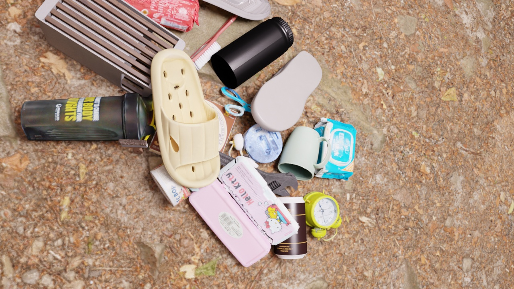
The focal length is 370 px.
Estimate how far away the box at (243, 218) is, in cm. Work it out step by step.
Opposite edges: (223, 167), (279, 243)
Actual span across the line of sight ≈ 19.5 cm
Apparent span = √((279 - 223)² + (243 - 167)²) = 94 px
Distance = focal length · actual span / apparent span = 370 · 19.5 / 94 = 76.8 cm
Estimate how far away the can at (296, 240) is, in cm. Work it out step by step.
Opposite edges: (290, 197), (290, 259)
Actual span across the line of sight ≈ 13.6 cm
Apparent span = 259 - 197 = 62 px
Distance = focal length · actual span / apparent span = 370 · 13.6 / 62 = 81.2 cm
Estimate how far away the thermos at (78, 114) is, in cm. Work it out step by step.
Opposite edges: (21, 120), (152, 115)
Actual span across the line of sight ≈ 24.4 cm
Apparent span = √((152 - 21)² + (120 - 115)²) = 131 px
Distance = focal length · actual span / apparent span = 370 · 24.4 / 131 = 68.9 cm
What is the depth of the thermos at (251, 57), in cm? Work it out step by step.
Opposite edges: (217, 76), (288, 25)
Actual span across the line of sight ≈ 19.6 cm
Apparent span = √((288 - 217)² + (76 - 25)²) = 87 px
Distance = focal length · actual span / apparent span = 370 · 19.6 / 87 = 83.4 cm
